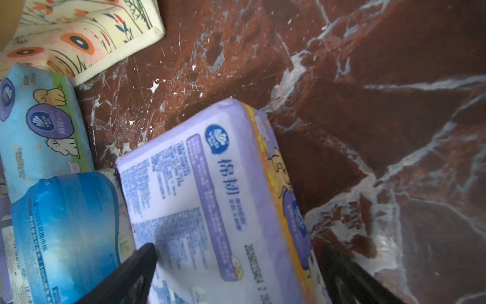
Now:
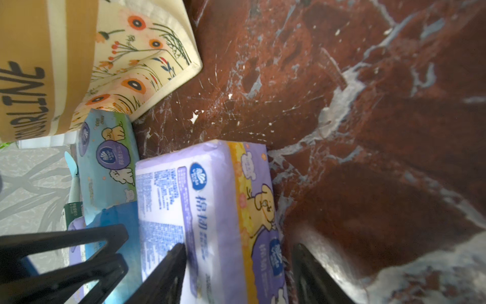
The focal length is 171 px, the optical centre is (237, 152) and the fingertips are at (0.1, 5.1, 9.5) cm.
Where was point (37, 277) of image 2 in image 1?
out of view
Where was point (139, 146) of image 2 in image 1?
[85, 115]
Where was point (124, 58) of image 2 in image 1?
[69, 5]
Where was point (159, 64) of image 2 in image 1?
[112, 22]
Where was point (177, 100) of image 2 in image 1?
[135, 67]
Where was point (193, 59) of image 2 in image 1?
[155, 23]
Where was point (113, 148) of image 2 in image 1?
[49, 114]
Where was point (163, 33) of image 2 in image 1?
out of view
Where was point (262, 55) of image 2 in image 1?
[226, 31]
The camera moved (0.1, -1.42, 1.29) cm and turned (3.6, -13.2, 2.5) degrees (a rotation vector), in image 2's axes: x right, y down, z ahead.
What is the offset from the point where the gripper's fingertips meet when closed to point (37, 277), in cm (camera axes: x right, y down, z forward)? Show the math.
Same point in image 1: out of view, so can't triangulate
Depth by eye ≈ 9.3 cm
Right of the camera ≈ -10.9 cm
Down from the camera ≈ 6.4 cm
From the fingertips = (right, down, depth) - fingertips = (-10.9, 6.4, 9.3) - (0.1, 5.1, 9.5) = (-11.0, 1.3, -0.2) cm
Between the fingers? no
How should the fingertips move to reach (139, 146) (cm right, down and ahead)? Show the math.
Same point in image 1: (85, 115)
Lens distortion: small, but non-square pixels can throw off triangulation
Depth by eye ≈ 26.4 cm
Right of the camera = (x - centre x) × depth / focal length = (139 - 237) × 26.4 / 171 = -15.1 cm
Down from the camera = (y - centre y) × depth / focal length = (146 - 152) × 26.4 / 171 = -0.9 cm
From the fingertips = (right, down, depth) - fingertips = (-15.1, -0.9, 26.4) - (0.1, 5.1, 9.5) = (-15.2, -6.0, 16.9) cm
Between the fingers? no
